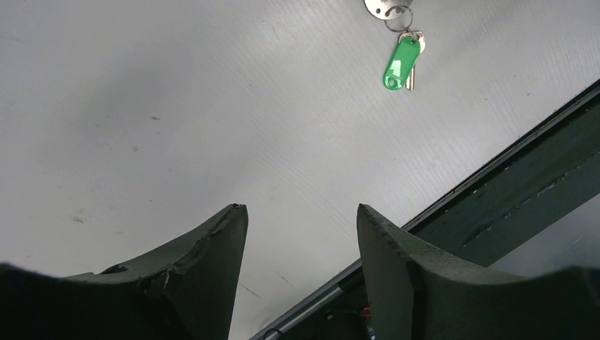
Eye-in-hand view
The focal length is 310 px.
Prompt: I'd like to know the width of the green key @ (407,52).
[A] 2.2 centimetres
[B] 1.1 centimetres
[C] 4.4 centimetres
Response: [A]

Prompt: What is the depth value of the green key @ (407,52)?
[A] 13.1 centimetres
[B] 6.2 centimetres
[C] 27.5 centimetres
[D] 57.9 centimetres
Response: [C]

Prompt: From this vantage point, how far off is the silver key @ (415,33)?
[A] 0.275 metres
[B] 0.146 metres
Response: [A]

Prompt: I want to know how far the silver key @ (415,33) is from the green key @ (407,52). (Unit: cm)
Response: 1.9 centimetres

